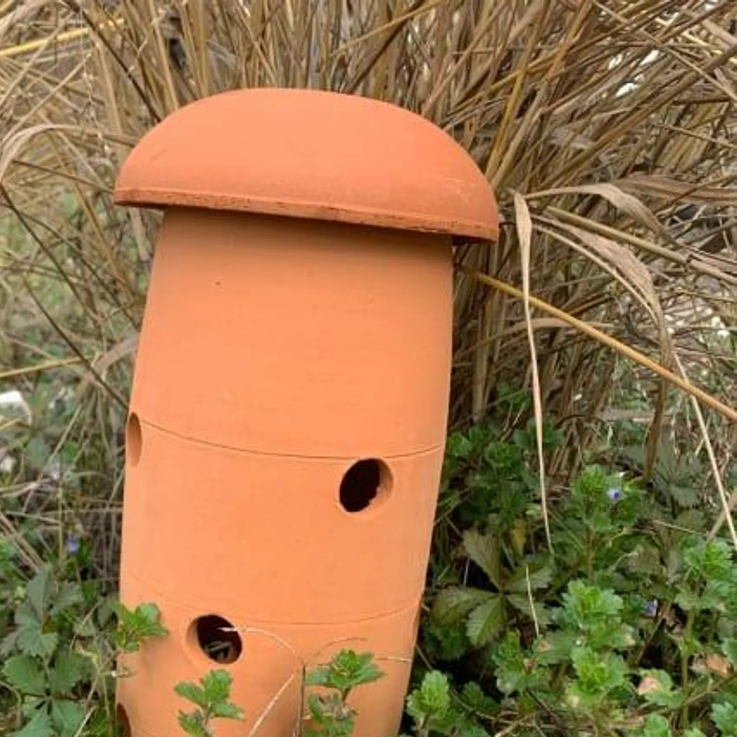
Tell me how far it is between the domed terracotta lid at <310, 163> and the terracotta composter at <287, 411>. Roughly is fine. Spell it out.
Eleven centimetres
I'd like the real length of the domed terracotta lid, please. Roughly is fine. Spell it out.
Fifteen centimetres
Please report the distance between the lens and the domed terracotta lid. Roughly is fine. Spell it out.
Sixty-nine centimetres
